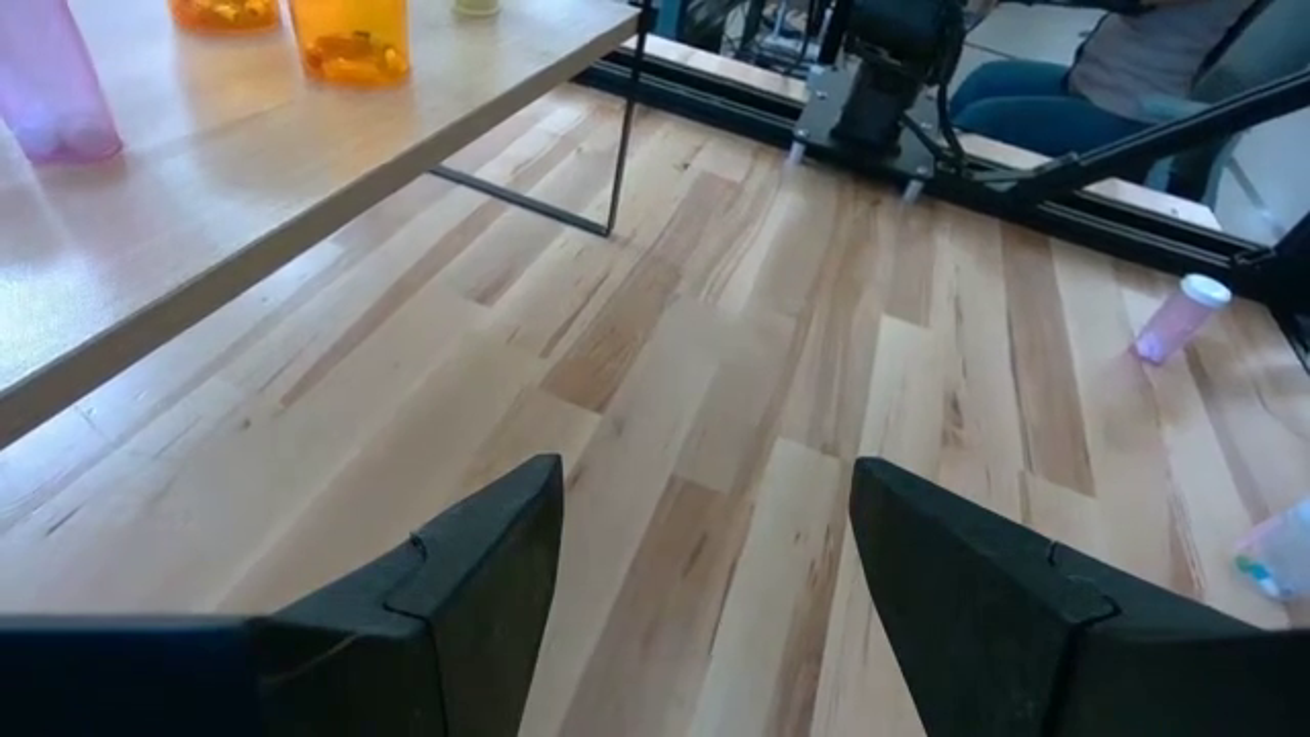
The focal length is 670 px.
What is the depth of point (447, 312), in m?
0.384
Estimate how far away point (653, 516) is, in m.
0.309
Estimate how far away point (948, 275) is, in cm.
50.8
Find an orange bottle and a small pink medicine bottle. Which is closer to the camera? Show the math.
Orange bottle: at (353, 31), depth ≈ 23.8 cm
Small pink medicine bottle: at (1202, 295), depth ≈ 42.7 cm
Depths: 23.8 < 42.7
Closer to the camera: orange bottle
